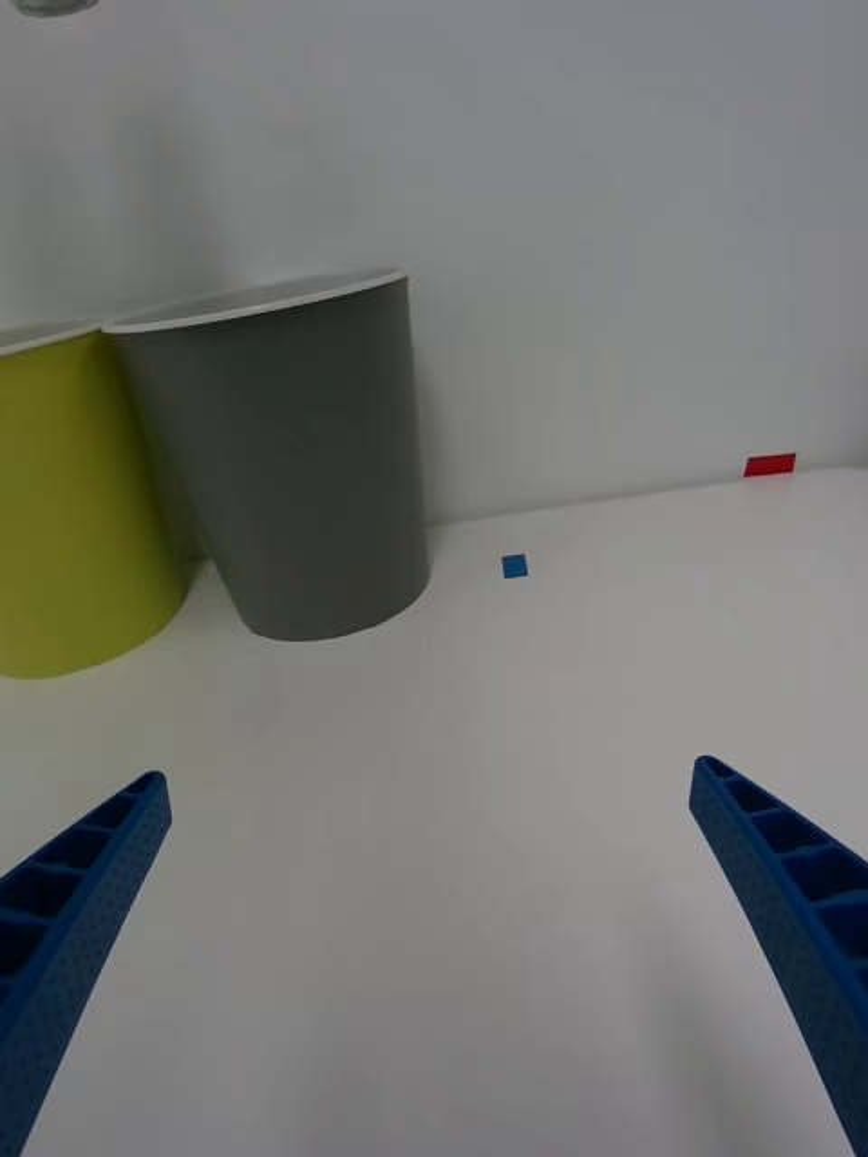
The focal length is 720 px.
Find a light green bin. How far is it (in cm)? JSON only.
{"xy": [75, 507], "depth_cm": 51.7}
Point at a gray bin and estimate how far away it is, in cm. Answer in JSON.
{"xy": [292, 470], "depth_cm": 46.3}
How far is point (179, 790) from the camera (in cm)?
41.6
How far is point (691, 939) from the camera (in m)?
0.271
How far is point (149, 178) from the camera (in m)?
0.555
